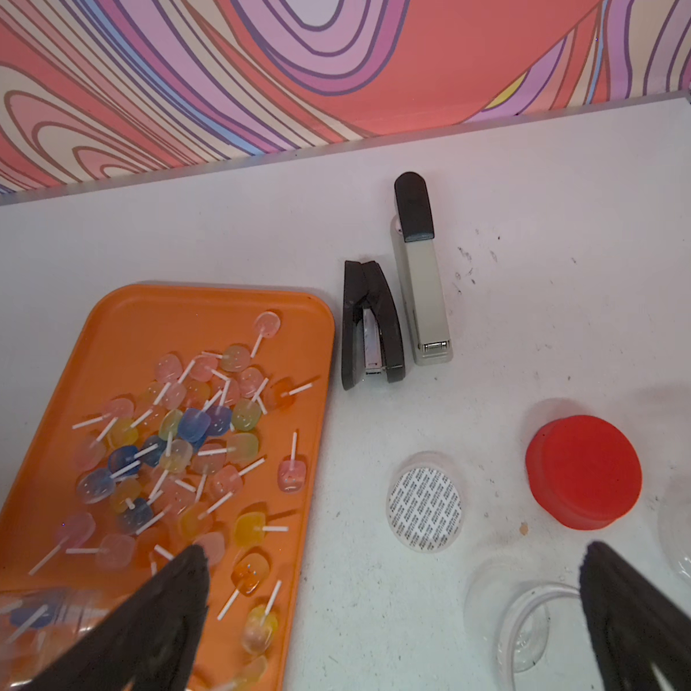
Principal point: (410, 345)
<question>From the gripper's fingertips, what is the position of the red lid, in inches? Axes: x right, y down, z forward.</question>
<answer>(4.9, 1.2, 6.4)</answer>
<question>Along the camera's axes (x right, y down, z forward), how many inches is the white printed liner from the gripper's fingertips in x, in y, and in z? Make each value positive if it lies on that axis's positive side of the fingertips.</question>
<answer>(0.7, 2.1, 7.3)</answer>
